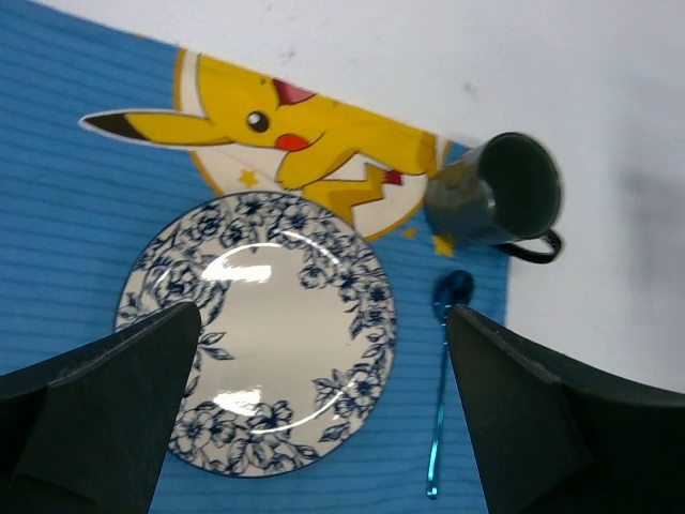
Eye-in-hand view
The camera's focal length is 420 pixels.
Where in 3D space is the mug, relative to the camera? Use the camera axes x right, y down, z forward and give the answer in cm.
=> (11.3, -5.2, 32.1)
